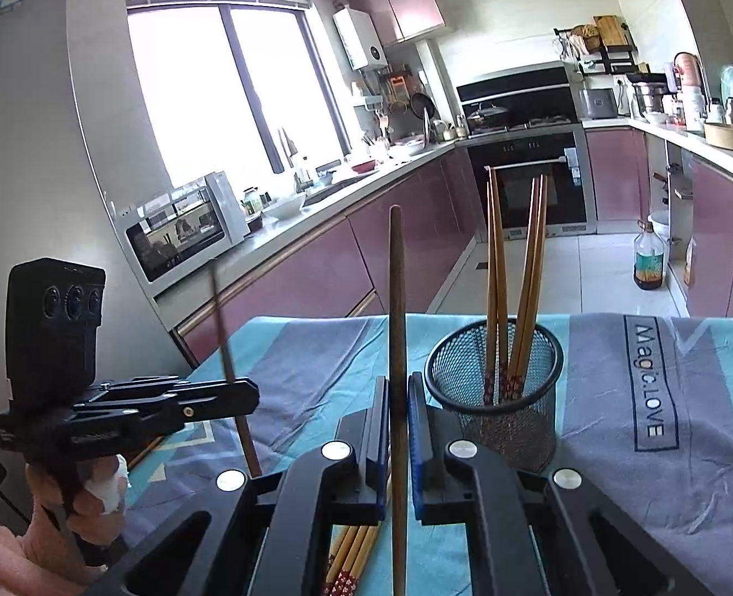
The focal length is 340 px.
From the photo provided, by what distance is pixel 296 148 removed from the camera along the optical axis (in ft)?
4.548

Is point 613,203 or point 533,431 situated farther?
point 613,203

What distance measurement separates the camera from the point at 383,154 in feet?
6.767

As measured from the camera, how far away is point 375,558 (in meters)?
0.187

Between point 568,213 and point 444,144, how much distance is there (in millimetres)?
984

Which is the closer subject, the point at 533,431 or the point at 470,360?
the point at 533,431

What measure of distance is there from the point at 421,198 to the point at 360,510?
175.4 cm

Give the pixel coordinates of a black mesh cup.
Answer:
[495,362]

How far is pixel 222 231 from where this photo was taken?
0.936 m

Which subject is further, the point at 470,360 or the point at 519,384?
the point at 470,360

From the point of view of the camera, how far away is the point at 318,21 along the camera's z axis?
1.803 m

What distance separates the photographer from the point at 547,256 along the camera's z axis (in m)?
1.897

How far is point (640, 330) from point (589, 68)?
2.582m

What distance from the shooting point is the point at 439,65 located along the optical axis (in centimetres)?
223.3

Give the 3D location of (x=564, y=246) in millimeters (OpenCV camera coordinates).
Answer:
(1279, -344, 1914)

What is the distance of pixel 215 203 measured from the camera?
0.899 m

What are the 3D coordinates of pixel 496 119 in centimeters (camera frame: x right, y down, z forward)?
(87.5, -124.4, 198.3)

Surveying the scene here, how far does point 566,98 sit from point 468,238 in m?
1.326
